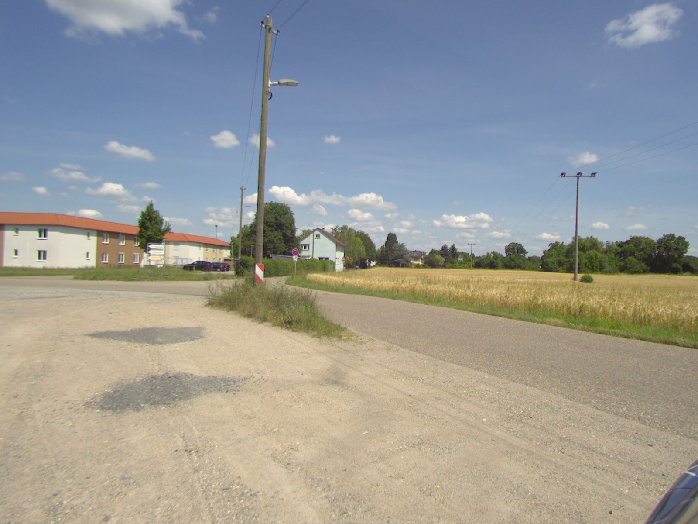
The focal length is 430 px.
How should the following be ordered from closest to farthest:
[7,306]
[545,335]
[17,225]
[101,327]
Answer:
[545,335] < [101,327] < [7,306] < [17,225]

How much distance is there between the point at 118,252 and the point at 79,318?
65.2 metres

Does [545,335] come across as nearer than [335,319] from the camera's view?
Yes

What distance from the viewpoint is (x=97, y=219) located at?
224ft

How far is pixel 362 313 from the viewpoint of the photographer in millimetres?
11369

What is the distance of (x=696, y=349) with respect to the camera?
7.29 m

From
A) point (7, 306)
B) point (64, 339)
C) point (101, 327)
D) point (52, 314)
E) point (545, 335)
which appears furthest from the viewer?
point (7, 306)

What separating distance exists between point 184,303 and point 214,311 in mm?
2987

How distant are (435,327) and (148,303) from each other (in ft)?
32.3

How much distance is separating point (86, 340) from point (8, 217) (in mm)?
65878

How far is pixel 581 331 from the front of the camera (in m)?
8.94

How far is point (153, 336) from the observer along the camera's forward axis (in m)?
8.07

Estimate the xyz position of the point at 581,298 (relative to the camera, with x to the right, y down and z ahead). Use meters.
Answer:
(6.27, 0.94, 11.63)

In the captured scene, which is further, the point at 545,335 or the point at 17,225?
the point at 17,225

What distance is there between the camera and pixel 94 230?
205 ft

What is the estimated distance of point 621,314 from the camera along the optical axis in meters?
10.7

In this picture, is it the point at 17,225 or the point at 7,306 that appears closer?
the point at 7,306

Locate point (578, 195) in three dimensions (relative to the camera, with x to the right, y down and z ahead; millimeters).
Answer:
(26973, -7492, 50593)

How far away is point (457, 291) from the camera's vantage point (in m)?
16.2

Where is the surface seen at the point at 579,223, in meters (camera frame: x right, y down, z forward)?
(27.02, -4.29, 50.64)

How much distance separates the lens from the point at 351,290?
20764 mm

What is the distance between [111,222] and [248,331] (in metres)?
73.1

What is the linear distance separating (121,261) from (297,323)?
228 ft
